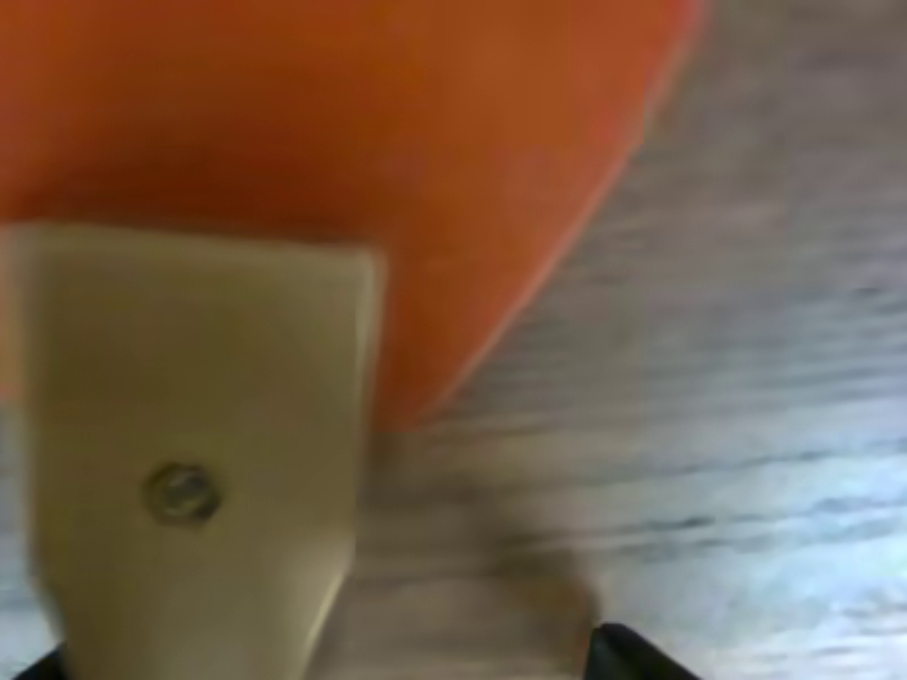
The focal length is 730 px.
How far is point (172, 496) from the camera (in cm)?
6.7
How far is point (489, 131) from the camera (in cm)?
6.5
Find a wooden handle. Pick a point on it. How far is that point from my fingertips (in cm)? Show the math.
Where the fingertips would meet: pixel (350, 665), depth ≈ 9.5 cm
Wooden handle: pixel (183, 341), depth ≈ 6.2 cm
Forward = object depth - fingertip depth = 6.2 - 9.5 = -3.3 cm
Right of the fingertips ≈ -1.4 cm
Down from the fingertips ≈ -3.9 cm
Straight-line distance = √(forward² + right² + down²) = √((-3.3)² + (-1.4)² + (-3.9)²) = 5.3 cm
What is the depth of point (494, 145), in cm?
6.6
